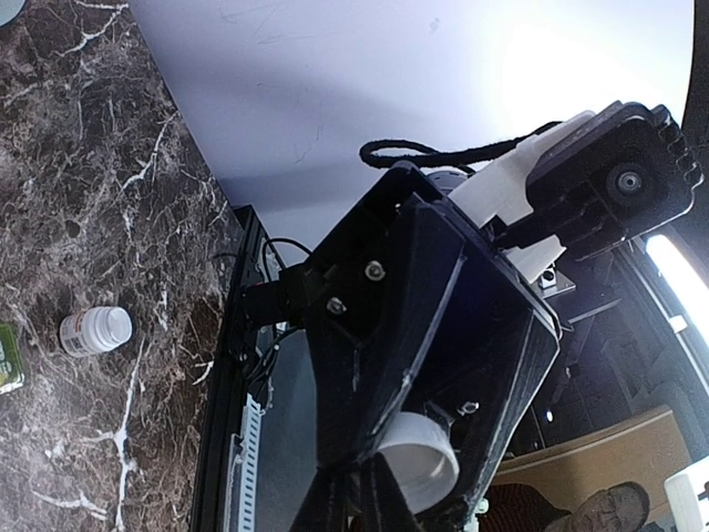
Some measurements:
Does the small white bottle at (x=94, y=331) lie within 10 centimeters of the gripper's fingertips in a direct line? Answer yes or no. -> no
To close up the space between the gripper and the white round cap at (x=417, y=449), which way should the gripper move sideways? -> right
